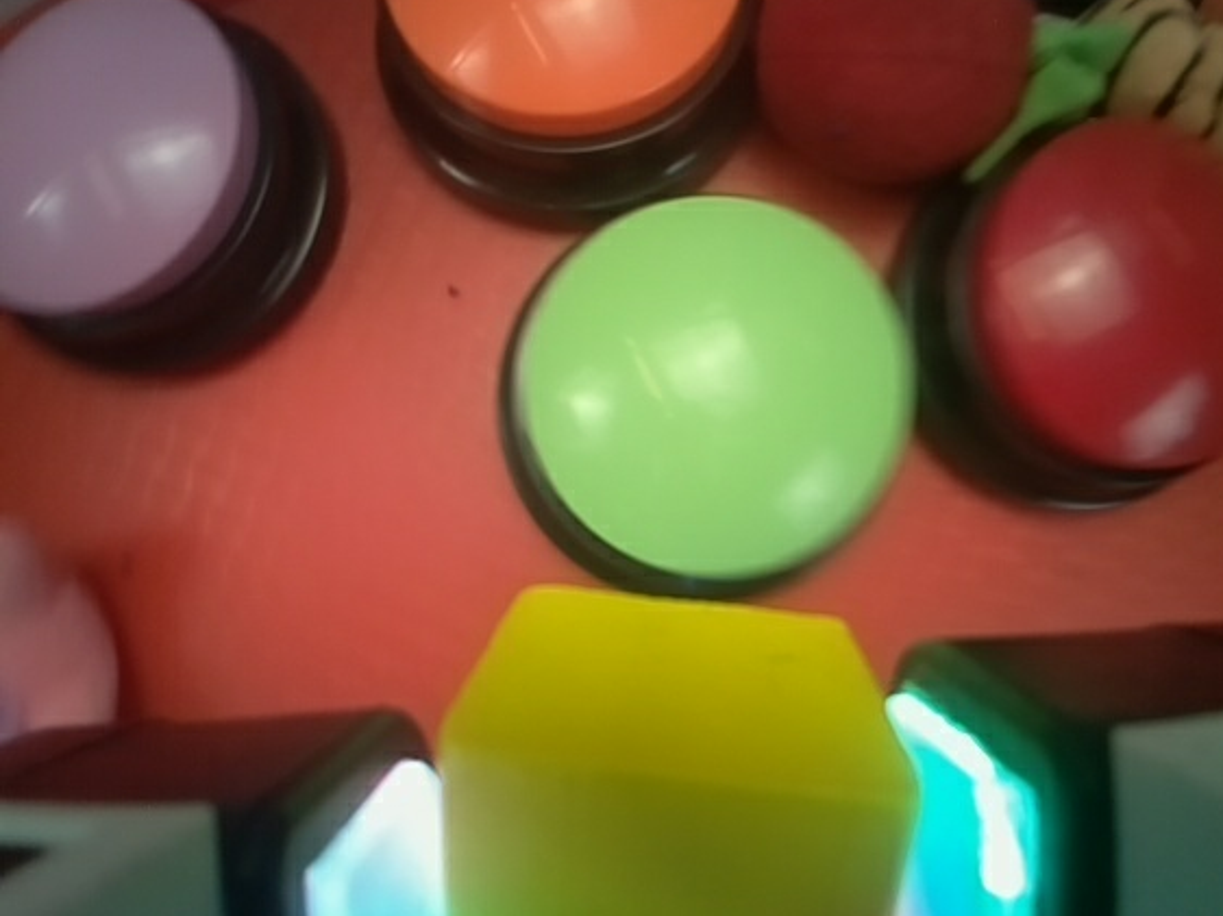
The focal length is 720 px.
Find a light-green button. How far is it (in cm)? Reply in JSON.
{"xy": [712, 375], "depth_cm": 13.1}
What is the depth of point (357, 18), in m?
0.162
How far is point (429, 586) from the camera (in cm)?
16.2
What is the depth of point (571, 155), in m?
0.142
